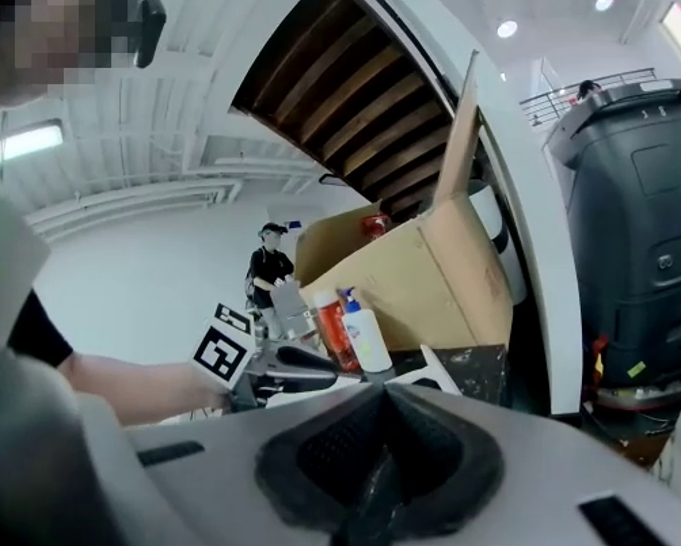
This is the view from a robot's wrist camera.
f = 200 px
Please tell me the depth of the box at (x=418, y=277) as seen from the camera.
0.36 meters
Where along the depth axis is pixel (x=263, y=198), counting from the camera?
2.98 meters
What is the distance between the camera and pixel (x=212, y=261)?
2.36 meters
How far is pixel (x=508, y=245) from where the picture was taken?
0.96 meters
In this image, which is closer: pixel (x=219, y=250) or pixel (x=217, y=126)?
pixel (x=217, y=126)
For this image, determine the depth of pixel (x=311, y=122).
1.68 meters
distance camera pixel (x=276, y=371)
0.25 meters
